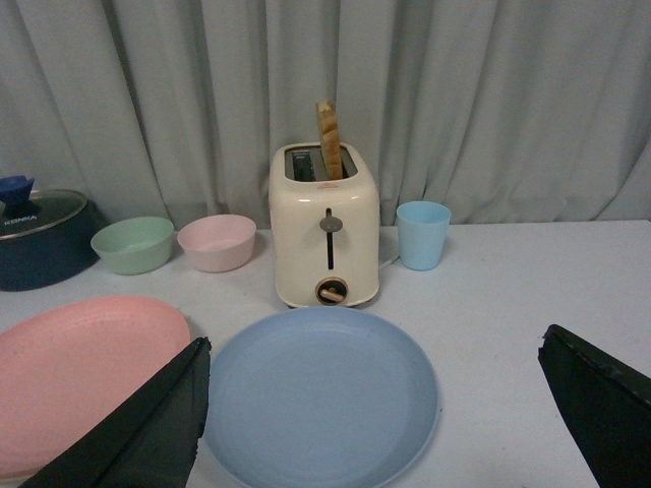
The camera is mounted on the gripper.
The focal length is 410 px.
[INFO] end-effector offset to the blue plate located at (323, 393): 1.1 cm left / 26.0 cm down / 20.3 cm forward
